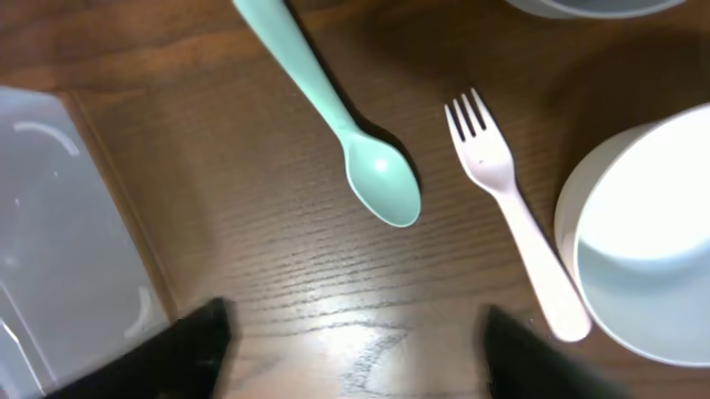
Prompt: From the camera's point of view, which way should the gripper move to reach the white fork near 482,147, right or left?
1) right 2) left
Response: 1

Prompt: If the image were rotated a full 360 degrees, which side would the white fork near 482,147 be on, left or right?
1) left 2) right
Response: 2

